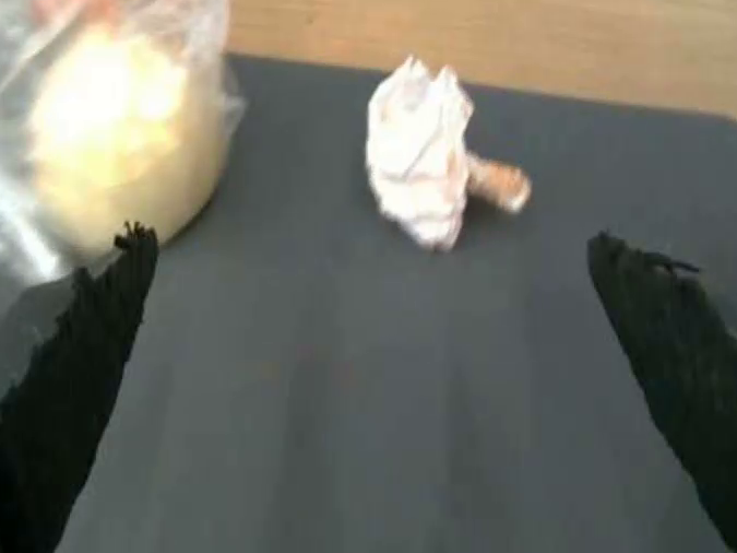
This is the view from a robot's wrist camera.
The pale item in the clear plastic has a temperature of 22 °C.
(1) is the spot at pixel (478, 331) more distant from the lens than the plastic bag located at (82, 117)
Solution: yes
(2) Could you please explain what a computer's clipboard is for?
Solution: It temporarily holds copied or cut content so that it can be pasted elsewhere.
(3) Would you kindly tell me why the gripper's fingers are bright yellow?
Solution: They aren't yellow; they're black.
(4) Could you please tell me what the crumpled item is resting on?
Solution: The dark grey surface.
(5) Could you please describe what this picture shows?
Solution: Two dark gripper fingers reach over a dark grey surface holding a crumpled whitish item and a pale yellow, rounded item in clear plastic, with a light wooden surface behind.
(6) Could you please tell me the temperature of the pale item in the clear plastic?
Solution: Its temperature is 22 °C.
